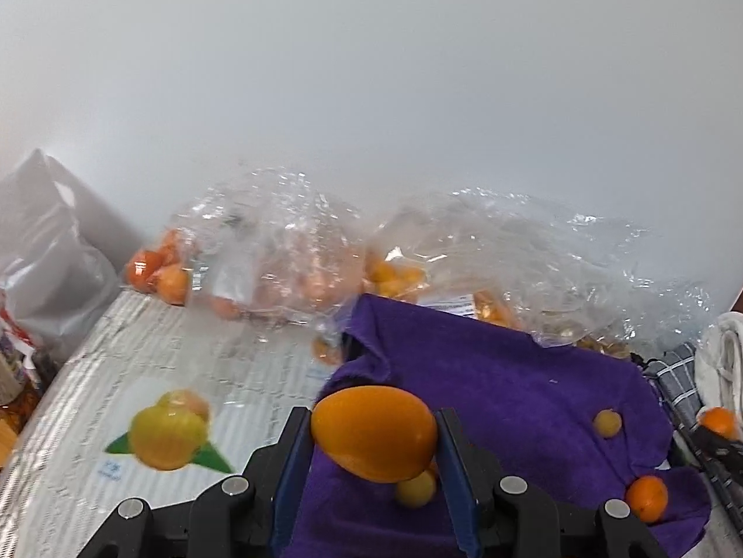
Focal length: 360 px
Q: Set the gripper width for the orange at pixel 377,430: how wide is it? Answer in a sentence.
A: The orange at pixel 377,430 is roughly 0.039 m across.
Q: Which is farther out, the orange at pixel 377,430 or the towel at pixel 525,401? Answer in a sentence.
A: Seen from the camera, of the orange at pixel 377,430 and the towel at pixel 525,401 the further one is the towel.
